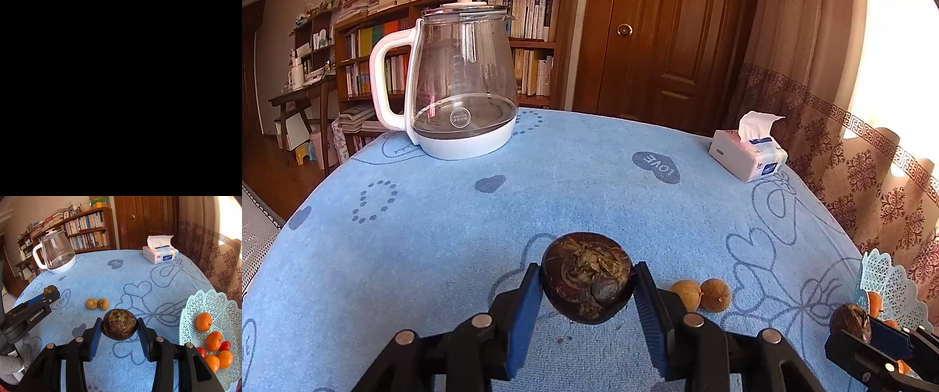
point (39, 290)/point (190, 233) farther from lens = Point (190, 233).
point (154, 366) depth from viewpoint = 127 millimetres.
estimated 3D distance, point (75, 220) to point (158, 236) = 1271 millimetres.
nearer to lens (point (193, 241) / point (75, 220)) = Point (193, 241).
point (158, 236) or point (145, 342) in front = Point (145, 342).
3D dist point (193, 241) to point (39, 290) = 1161 millimetres.
point (145, 342) → point (190, 233) length = 1023 millimetres.
